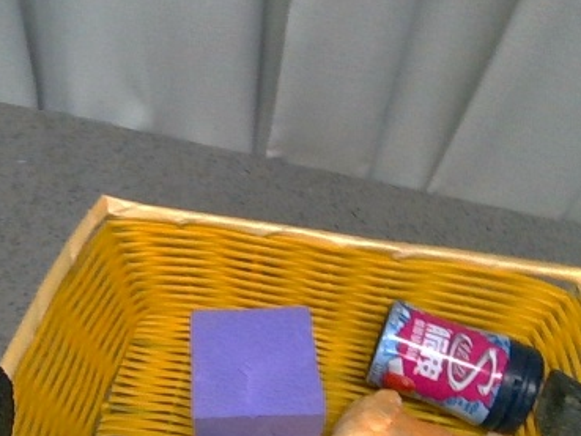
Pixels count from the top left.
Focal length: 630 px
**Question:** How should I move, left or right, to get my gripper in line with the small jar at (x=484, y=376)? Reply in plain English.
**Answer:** Aligning the TCP with the small jar at (x=484, y=376) requires a shift to the right.

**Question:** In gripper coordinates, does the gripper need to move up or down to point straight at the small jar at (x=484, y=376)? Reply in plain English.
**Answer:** To aim directly at the small jar at (x=484, y=376), the end effector must shift, in its own frame, down.

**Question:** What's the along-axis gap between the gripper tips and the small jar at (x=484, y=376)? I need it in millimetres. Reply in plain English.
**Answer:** The fingertips would draw level with the small jar at (x=484, y=376) after a forward move of 157 millimetres.

